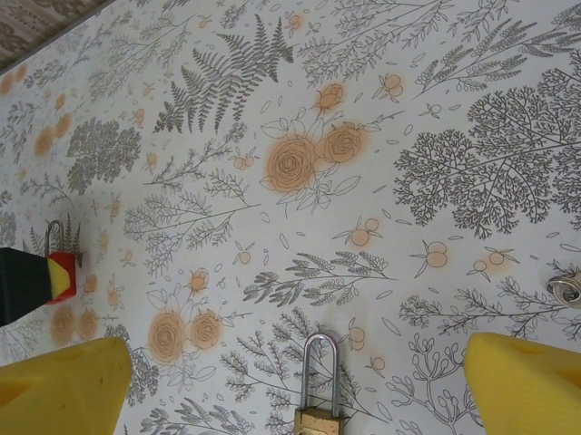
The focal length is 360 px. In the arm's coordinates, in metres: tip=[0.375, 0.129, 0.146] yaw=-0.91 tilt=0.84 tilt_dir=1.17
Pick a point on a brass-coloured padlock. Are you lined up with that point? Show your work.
Brass-coloured padlock: at (311, 420)
Going straight down, the gripper lands at: (404, 328)
Error right in the image ≈ -0.058 m
Error up in the image ≈ -0.051 m
Image right, in the arm's axes = (cos(yaw), sin(yaw)) = (cos(-0.91), sin(-0.91)) = (0.614, -0.790)
Image up, in the arm's axes = (-sin(yaw), cos(yaw)) = (0.790, 0.614)
Move = error right × image right + error up × image up = -0.058 × (0.614, -0.790) + (-0.051) × (0.790, 0.614) = (-0.076, 0.015) m
Target = tip + move = (0.375, 0.129) + (-0.076, 0.015) = (0.299, 0.144) m
Length of the move = √((-0.076)² + 0.015²) = 0.077 m
Lined up (within 0.02 m)? 0.077 ≥ 0.02, so no
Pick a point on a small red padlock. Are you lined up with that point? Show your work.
Small red padlock: at (65, 258)
Going straight down, the gripper lands at: (404, 328)
Error right in the image ≈ -0.329 m
Error up in the image ≈ 0.069 m
Image right, in the arm's axes = (cos(yaw), sin(yaw)) = (cos(-0.91), sin(-0.91)) = (0.614, -0.790)
Image up, in the arm's axes = (-sin(yaw), cos(yaw)) = (0.790, 0.614)
Move = error right × image right + error up × image up = -0.329 × (0.614, -0.790) + 0.069 × (0.790, 0.614) = (-0.147, 0.302) m
Target = tip + move = (0.375, 0.129) + (-0.147, 0.302) = (0.228, 0.431) m
Length of the move = √((-0.147)² + 0.302²) = 0.336 m
Lined up (within 0.02 m)? 0.336 ≥ 0.02, so no
